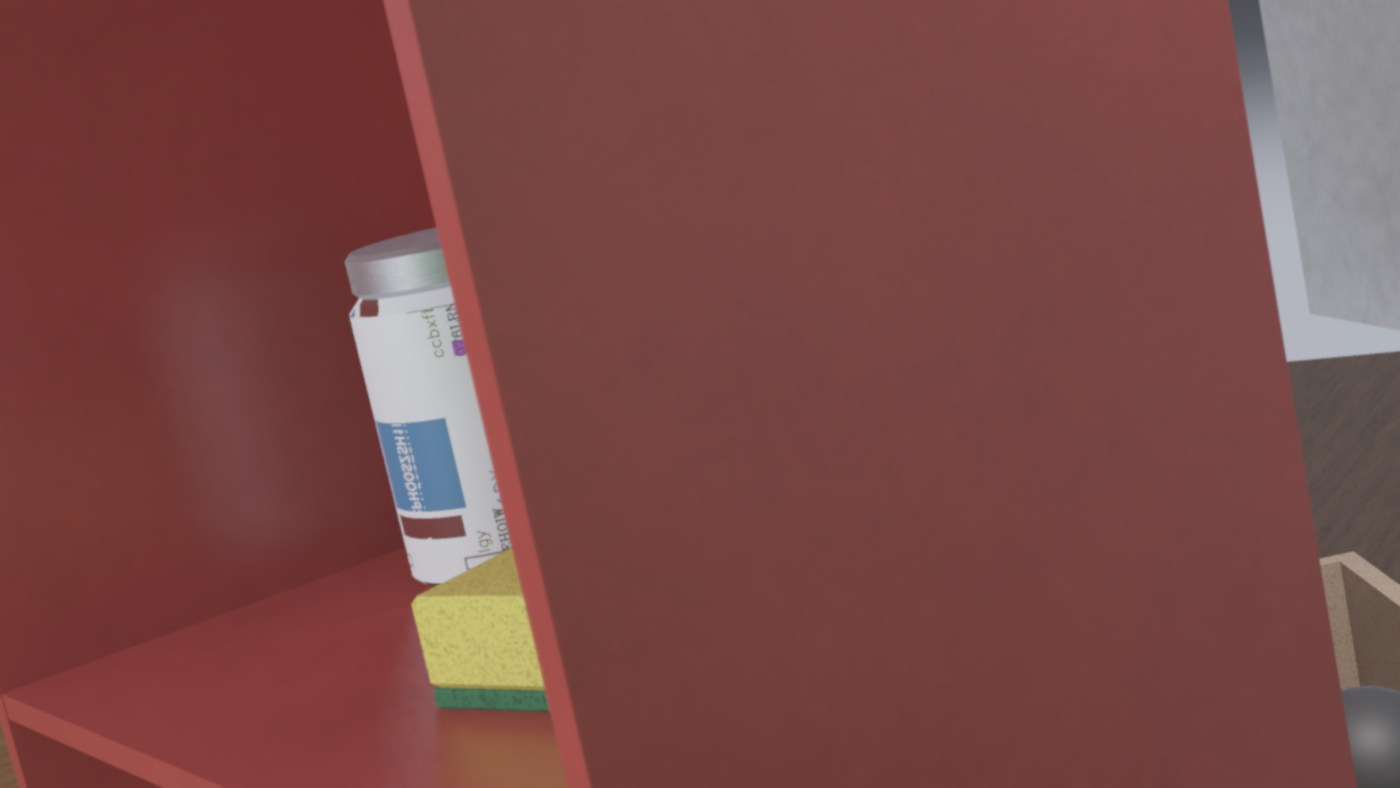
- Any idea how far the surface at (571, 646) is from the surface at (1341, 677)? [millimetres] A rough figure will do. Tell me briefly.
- Roughly 837 mm.
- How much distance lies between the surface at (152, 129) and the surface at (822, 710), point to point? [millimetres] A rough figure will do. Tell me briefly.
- Somewhere around 408 mm.
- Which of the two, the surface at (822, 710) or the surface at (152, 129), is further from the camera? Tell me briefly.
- The surface at (152, 129) is the more distant one.
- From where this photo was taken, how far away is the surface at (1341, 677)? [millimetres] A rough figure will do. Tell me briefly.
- Estimated at 1165 mm.
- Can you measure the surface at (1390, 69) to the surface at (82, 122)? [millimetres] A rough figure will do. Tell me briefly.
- Straight line: 5009 mm.
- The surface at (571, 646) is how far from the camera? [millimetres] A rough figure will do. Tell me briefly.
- Roughly 420 mm.
